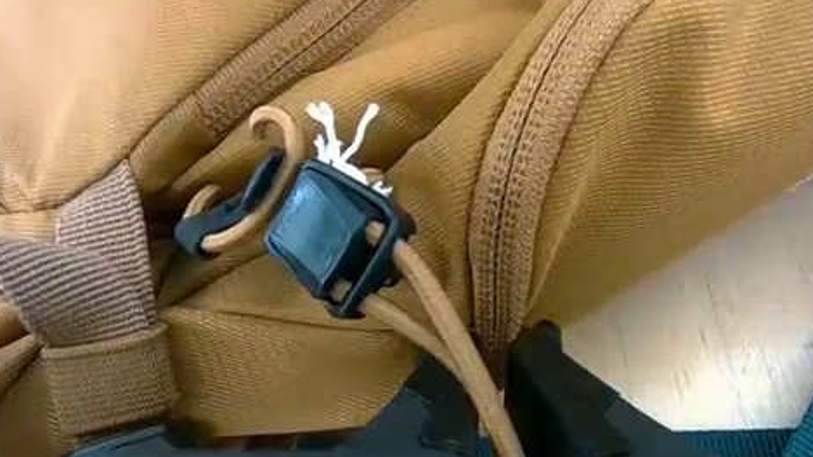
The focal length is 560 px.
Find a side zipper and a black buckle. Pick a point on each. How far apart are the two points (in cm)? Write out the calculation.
Side zipper: pixel (602, 14), depth ≈ 8.9 cm
Black buckle: pixel (328, 212), depth ≈ 9.2 cm
Gap across the image ≈ 5.4 cm
Depth gap = 9.2 - 8.9 = 0.3 cm
Total distance = √(gap across the image² + depth gap²) = √(5.4² + 0.3²) = 5.4 cm
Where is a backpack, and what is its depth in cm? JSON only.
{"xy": [614, 82], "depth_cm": 9.0}
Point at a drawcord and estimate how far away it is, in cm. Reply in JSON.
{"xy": [453, 350], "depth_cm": 8.2}
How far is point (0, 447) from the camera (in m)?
0.12
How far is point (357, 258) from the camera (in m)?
0.09
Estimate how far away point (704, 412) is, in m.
0.13
